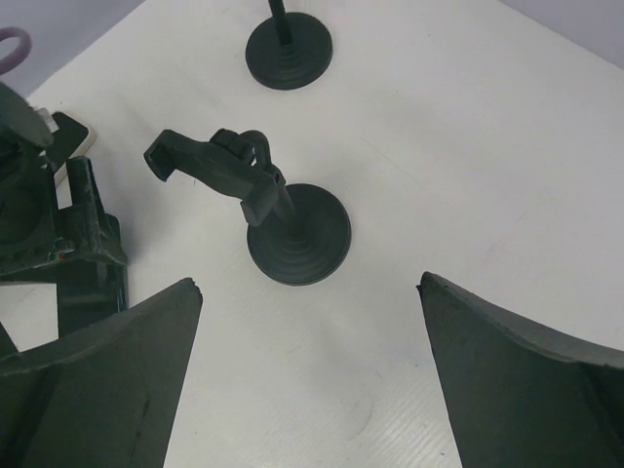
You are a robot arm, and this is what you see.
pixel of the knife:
Not in frame
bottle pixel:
Not in frame
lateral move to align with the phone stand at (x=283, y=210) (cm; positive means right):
-2.5
